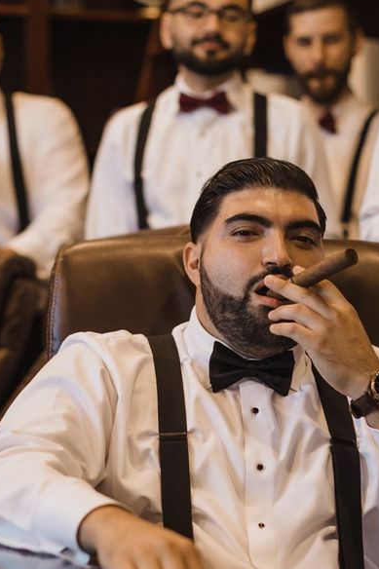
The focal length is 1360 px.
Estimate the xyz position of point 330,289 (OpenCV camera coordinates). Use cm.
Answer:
(19, 1, 186)

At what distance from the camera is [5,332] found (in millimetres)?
3358

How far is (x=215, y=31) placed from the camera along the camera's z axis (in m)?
3.67

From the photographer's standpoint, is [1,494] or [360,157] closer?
[1,494]

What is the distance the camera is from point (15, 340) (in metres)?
3.36

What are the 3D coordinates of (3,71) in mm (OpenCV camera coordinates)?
(-730, -835, 5335)

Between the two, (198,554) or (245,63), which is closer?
(198,554)

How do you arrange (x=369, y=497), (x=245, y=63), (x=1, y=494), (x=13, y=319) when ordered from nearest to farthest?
(x=1, y=494) < (x=369, y=497) < (x=13, y=319) < (x=245, y=63)

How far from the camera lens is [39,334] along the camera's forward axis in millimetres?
3542

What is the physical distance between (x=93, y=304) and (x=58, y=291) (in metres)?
0.06

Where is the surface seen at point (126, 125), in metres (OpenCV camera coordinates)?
(-0.18, -0.44, 3.78)

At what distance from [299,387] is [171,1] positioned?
1.98 m

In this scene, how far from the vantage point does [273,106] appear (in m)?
3.68

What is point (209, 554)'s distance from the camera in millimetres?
1844

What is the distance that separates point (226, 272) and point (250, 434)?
0.24m

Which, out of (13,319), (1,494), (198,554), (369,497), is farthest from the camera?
(13,319)

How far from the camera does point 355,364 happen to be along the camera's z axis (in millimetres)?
1821

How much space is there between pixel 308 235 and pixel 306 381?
0.22 m

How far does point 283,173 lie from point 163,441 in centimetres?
46

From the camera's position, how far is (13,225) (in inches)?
162

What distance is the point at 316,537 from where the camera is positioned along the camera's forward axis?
6.29 feet

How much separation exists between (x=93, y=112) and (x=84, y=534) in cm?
416
